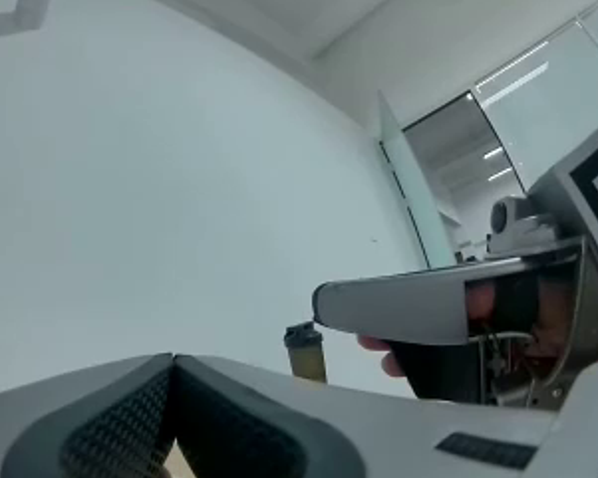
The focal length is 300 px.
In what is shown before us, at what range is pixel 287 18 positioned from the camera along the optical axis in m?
2.143

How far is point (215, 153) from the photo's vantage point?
0.946 meters

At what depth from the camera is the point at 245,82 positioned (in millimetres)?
1270

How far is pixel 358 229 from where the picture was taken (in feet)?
5.344

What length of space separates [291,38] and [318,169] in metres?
1.648

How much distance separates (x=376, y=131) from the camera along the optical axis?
2.572m

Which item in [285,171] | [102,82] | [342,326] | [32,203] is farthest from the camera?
[285,171]

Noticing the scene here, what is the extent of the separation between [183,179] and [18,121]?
1.545 feet

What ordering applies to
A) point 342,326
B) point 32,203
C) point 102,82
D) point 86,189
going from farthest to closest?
point 102,82 > point 86,189 > point 32,203 > point 342,326

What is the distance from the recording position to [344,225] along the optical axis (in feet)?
4.975

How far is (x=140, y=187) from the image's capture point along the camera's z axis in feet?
2.203

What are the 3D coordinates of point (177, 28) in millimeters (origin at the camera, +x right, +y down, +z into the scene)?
(-454, -903, 1016)

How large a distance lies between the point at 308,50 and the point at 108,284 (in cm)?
279.7

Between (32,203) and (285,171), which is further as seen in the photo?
(285,171)

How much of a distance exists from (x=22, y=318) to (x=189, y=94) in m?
0.888

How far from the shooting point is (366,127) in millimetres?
2606

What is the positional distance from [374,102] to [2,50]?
2616mm

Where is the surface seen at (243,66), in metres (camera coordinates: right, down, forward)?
(-0.225, -0.842, 1.316)

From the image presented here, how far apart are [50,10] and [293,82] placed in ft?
4.483

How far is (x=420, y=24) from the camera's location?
2.230 metres

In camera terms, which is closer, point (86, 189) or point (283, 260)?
point (86, 189)

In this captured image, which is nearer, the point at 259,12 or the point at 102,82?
the point at 102,82

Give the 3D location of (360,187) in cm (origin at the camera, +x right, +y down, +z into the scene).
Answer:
(37.3, -30.0, 185.9)
